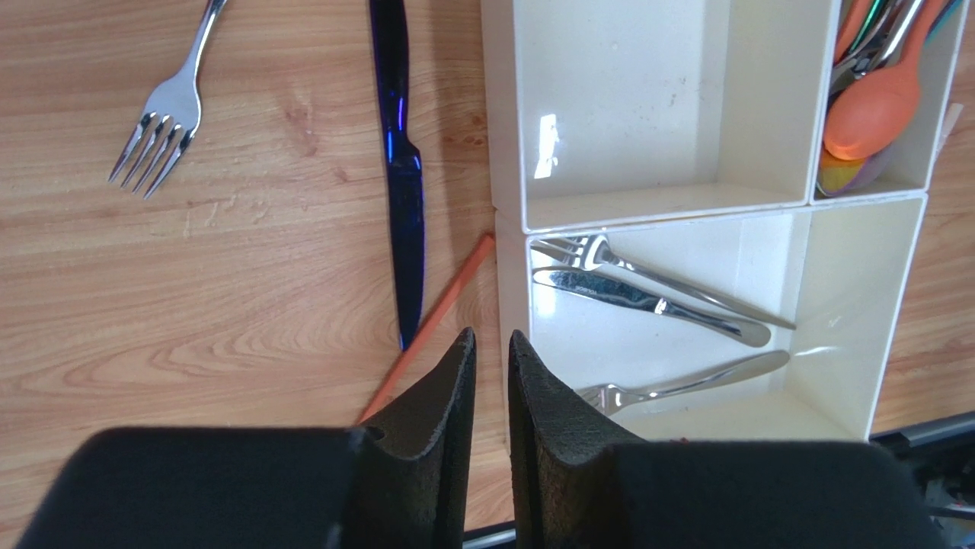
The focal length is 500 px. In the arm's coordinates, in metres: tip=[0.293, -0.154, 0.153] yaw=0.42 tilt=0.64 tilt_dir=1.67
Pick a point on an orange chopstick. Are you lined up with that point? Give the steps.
Orange chopstick: at (485, 245)
Where the gripper would land if lowered straight down: (437, 245)
Error right in the picture ≈ 0.028 m
Error up in the picture ≈ -0.001 m
Picture right, in the arm's axes = (cos(yaw), sin(yaw)) = (cos(0.42), sin(0.42)) = (0.913, 0.408)
Picture up, in the arm's axes = (-sin(yaw), cos(yaw)) = (-0.408, 0.913)
Move = error right * picture right + error up * picture up = 0.028 * (0.913, 0.408) + (-0.001) * (-0.408, 0.913) = (0.026, 0.011) m
Target = tip + move = (0.293, -0.154) + (0.026, 0.011) = (0.319, -0.143) m
Length of the move = sqrt(0.026^2 + 0.011^2) = 0.028 m
Lined up (within 0.02 m)? 0.028 >= 0.02, so no
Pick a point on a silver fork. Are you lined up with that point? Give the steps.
Silver fork: at (171, 111)
Where the gripper would land if lowered straight down: (437, 245)
Error right in the picture ≈ -0.127 m
Error up in the picture ≈ 0.071 m
Picture right, in the arm's axes = (cos(yaw), sin(yaw)) = (cos(0.42), sin(0.42)) = (0.913, 0.408)
Picture up, in the arm's axes = (-sin(yaw), cos(yaw)) = (-0.408, 0.913)
Move = error right * picture right + error up * picture up = -0.127 * (0.913, 0.408) + 0.071 * (-0.408, 0.913) = (-0.145, 0.013) m
Target = tip + move = (0.293, -0.154) + (-0.145, 0.013) = (0.148, -0.141) m
Length of the move = sqrt((-0.145)^2 + 0.013^2) = 0.146 m
Lined up (within 0.02 m)? 0.146 >= 0.02, so no
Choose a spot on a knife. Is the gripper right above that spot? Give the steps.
Knife: at (394, 62)
Where the gripper would land if lowered straight down: (437, 245)
Error right in the picture ≈ -0.020 m
Error up in the picture ≈ 0.097 m
Picture right, in the arm's axes = (cos(yaw), sin(yaw)) = (cos(0.42), sin(0.42)) = (0.913, 0.408)
Picture up, in the arm's axes = (-sin(yaw), cos(yaw)) = (-0.408, 0.913)
Move = error right * picture right + error up * picture up = -0.020 * (0.913, 0.408) + 0.097 * (-0.408, 0.913) = (-0.058, 0.080) m
Target = tip + move = (0.293, -0.154) + (-0.058, 0.080) = (0.235, -0.074) m
Length of the move = sqrt((-0.058)^2 + 0.080^2) = 0.099 m
Lined up (within 0.02 m)? 0.099 >= 0.02, so no
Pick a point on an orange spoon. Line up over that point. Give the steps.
Orange spoon: at (871, 111)
Where the gripper would land if lowered straight down: (437, 245)
Error right in the picture ≈ 0.200 m
Error up in the picture ≈ 0.074 m
Picture right, in the arm's axes = (cos(yaw), sin(yaw)) = (cos(0.42), sin(0.42)) = (0.913, 0.408)
Picture up, in the arm's axes = (-sin(yaw), cos(yaw)) = (-0.408, 0.913)
Move = error right * picture right + error up * picture up = 0.200 * (0.913, 0.408) + 0.074 * (-0.408, 0.913) = (0.152, 0.149) m
Target = tip + move = (0.293, -0.154) + (0.152, 0.149) = (0.445, -0.005) m
Length of the move = sqrt(0.152^2 + 0.149^2) = 0.213 m
Already lined up (within 0.02 m)? 0.213 >= 0.02, so no
